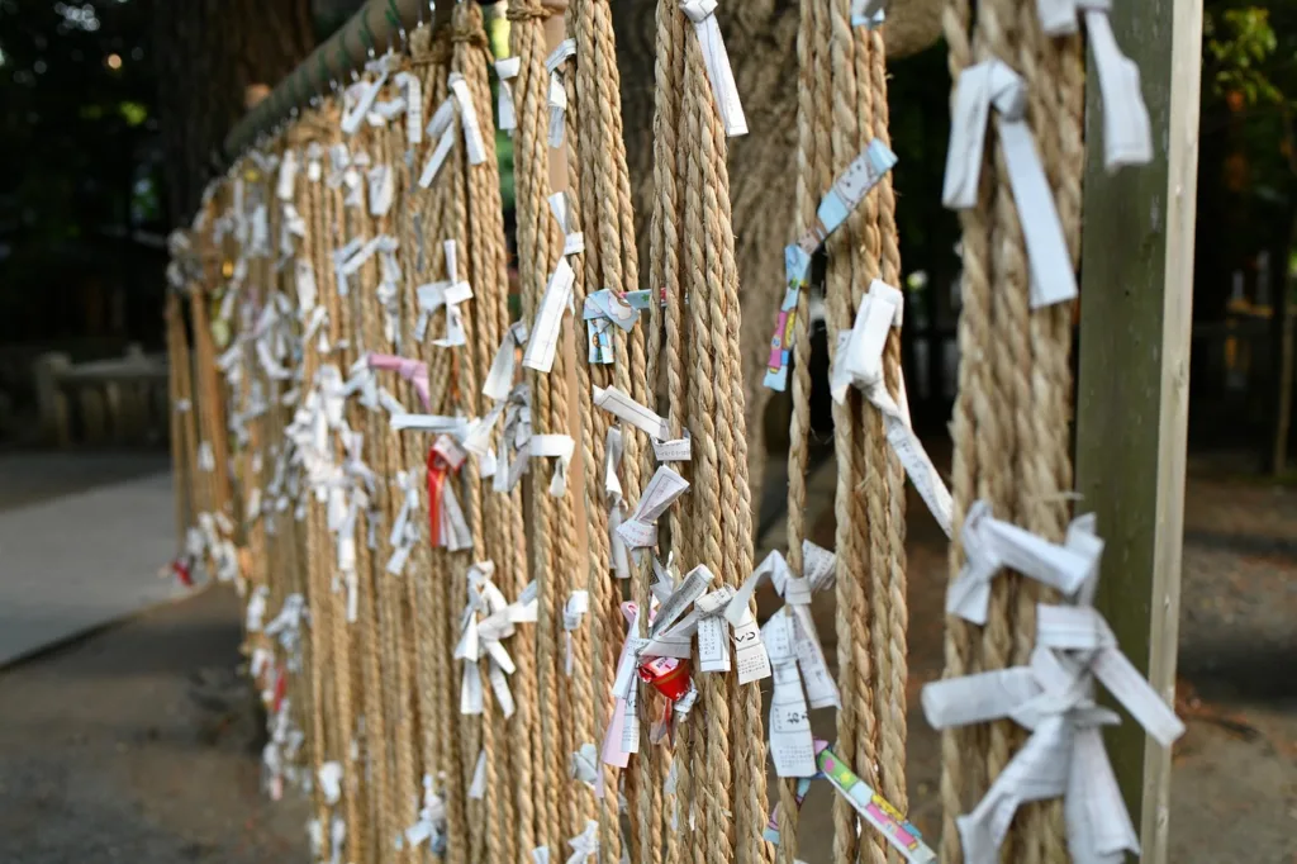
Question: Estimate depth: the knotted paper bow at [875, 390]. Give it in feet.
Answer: ~3.9ft

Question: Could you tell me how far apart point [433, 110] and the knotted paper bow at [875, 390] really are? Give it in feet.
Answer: ~2.5ft

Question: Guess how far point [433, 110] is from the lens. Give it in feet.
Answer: ~5.9ft

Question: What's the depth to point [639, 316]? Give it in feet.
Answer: ~4.8ft

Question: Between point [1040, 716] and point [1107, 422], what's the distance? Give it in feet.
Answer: ~0.7ft

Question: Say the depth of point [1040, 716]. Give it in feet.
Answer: ~3.6ft

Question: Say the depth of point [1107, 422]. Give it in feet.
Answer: ~3.7ft

